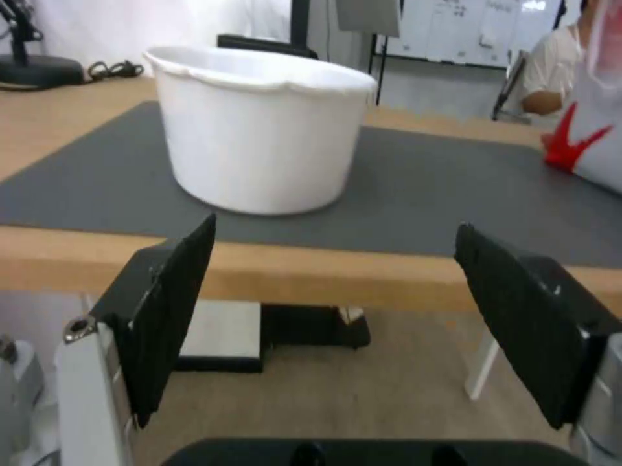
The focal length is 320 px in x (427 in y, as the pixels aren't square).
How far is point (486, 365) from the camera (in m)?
1.149
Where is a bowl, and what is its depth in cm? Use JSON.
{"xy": [259, 129], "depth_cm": 25.5}
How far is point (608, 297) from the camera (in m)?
0.278
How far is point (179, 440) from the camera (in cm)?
97.2
